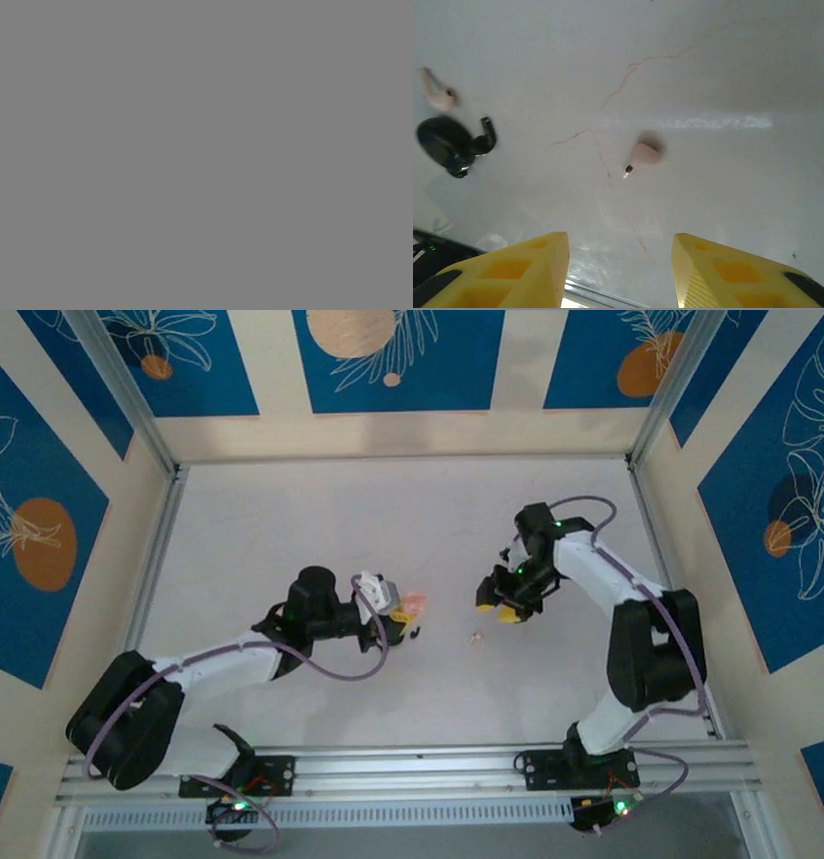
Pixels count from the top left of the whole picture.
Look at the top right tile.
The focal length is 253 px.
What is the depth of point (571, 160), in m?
0.17
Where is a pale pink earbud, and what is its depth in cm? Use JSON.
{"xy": [642, 155], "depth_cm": 13.7}
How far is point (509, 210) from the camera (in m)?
0.26
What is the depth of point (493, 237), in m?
0.34
